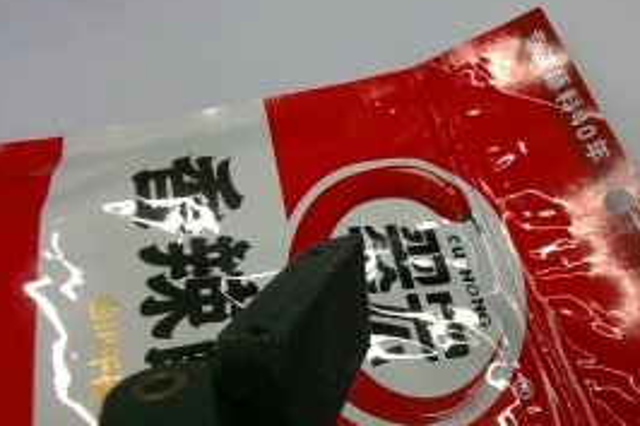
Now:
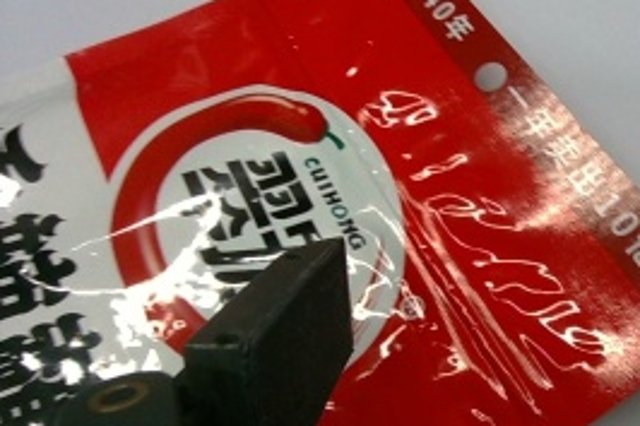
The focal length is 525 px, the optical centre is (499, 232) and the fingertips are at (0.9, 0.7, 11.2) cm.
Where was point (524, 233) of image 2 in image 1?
[625, 345]
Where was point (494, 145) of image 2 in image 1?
[612, 262]
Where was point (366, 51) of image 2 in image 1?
[514, 152]
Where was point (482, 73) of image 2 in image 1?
[611, 196]
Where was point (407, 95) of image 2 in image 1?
[544, 198]
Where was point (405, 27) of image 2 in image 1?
[551, 139]
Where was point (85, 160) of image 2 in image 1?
[273, 197]
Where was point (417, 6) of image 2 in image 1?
[564, 122]
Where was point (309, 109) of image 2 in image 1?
[456, 191]
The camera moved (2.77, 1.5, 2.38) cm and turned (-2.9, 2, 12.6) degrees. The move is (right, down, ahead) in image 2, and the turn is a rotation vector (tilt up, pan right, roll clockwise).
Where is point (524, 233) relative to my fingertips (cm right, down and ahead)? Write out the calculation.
In image 1: (625, 345)
Lens distortion: small
With the camera's turn undone = (625, 345) rotated by (2.9, -2, -12.6) degrees = (623, 289)
Parallax in x = 623 − 524 = 99 px
Pixels from centre = 623 − 499 = 124 px
Depth = (focal length × move right − pixels from centre × move ahead) ÷ parallax = (525 × 2.77 − 124 × 2.38) ÷ 99 = (1454.25 − 295.12) ÷ 99 = 1159.13 ÷ 99 = 11.7 cm
Right of the camera = (x − centre x) × depth ÷ focal length = (524 − 499) × 11.7 ÷ 525 = 0.6 cm
Down from the camera = (y − centre y) × depth ÷ focal length = (233 − 232) × 11.7 ÷ 525 = 0.0 cm
Offset = (right, down, depth) − fingertips = (0.6, 0.0, 11.7) − (0.9, 0.7, 11.2) = (-0.3, -0.7, 0.5) cm
Would the fingertips close on that exact spot? maybe
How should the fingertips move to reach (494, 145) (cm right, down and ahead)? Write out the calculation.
In image 1: (612, 262)
Lens distortion: small
With the camera's turn undone = (612, 262) rotated by (2.9, -2, -12.6) degrees = (594, 212)
Parallax in x = 594 − 494 = 100 px
Pixels from centre = 594 − 499 = 95 px
Depth = (focal length × move right − pixels from centre × move ahead) ÷ parallax = (525 × 2.77 − 95 × 2.38) ÷ 100 = (1454.25 − 226.1) ÷ 100 = 1228.15 ÷ 100 = 12.3 cm
Right of the camera = (x − centre x) × depth ÷ focal length = (494 − 499) × 12.3 ÷ 525 = -0.1 cm
Down from the camera = (y − centre y) × depth ÷ focal length = (145 − 232) × 12.3 ÷ 525 = -2.0 cm
Offset = (right, down, depth) − fingertips = (-0.1, -2.0, 12.3) − (0.9, 0.7, 11.2) = (-1.0, -2.7, 1.1) cm
Would the fingertips close on that exact spot? no
